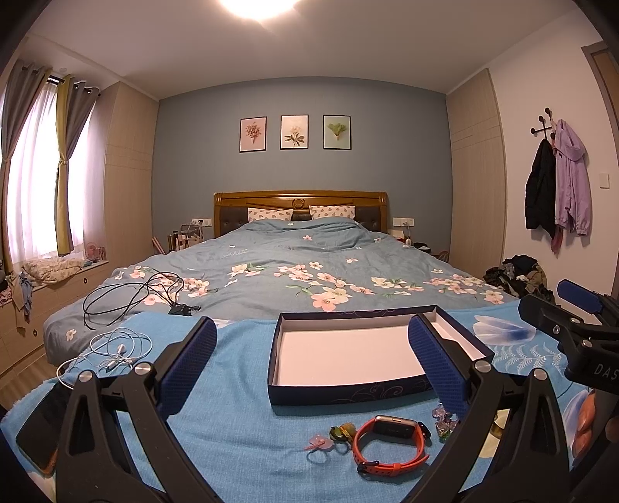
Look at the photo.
> Camera-to-spot at pixel 434,420 range?
The depth of the spot at pixel 434,420 is 0.18m.
> In terms of depth, which comes first from the camera: the spot at pixel 397,326 or the spot at pixel 414,57?
Of the spot at pixel 414,57 and the spot at pixel 397,326, the one nearer the lens is the spot at pixel 397,326.
> Would you say the spot at pixel 365,229 lies more than 0.9m from where the camera is? (Y/N)
Y
> Please report the distance between the lens and the spot at pixel 397,79.
The spot at pixel 397,79 is at a depth of 2.08m.
